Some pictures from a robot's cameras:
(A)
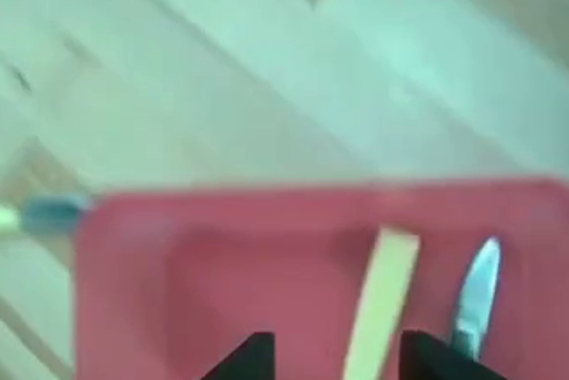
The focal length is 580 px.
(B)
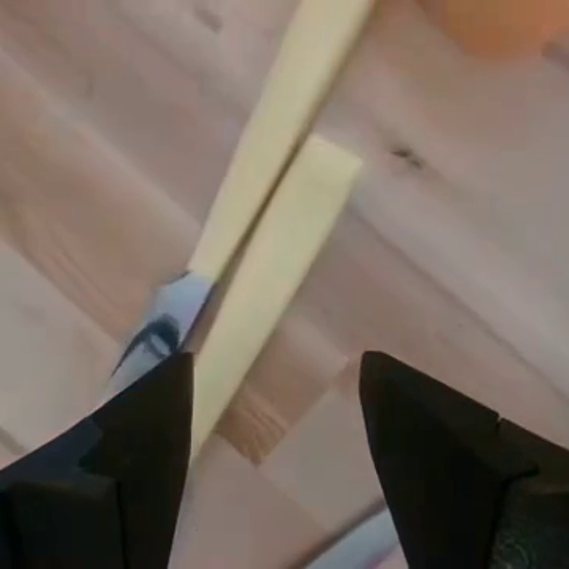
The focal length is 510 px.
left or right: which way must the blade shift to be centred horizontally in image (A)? Left.
